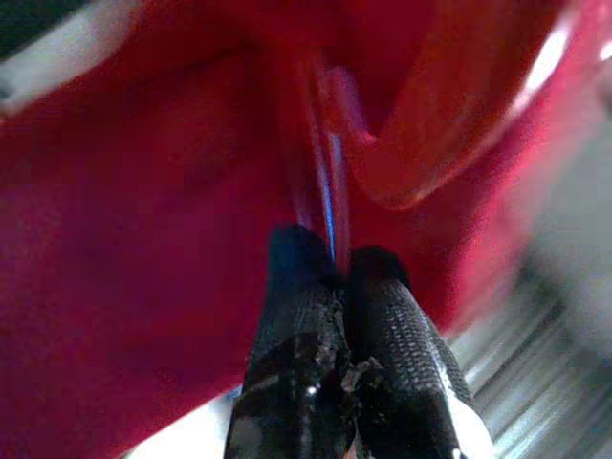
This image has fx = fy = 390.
(1) Which one is closer up, the surface at column 553, row 52 or the surface at column 599, row 38?
Solution: Comparing how far the surface at column 553, row 52 and the surface at column 599, row 38 are from the camera, the nearer is the surface at column 553, row 52.
(2) I'd like the distance from the camera to the surface at column 300, row 295. Measure in metres.
Solution: By my estimate, the surface at column 300, row 295 is 0.066 m from the camera.
(3) Say the depth of the surface at column 296, row 231. Measure in metres.
Solution: The camera's distance to the surface at column 296, row 231 comes out to 0.087 m.
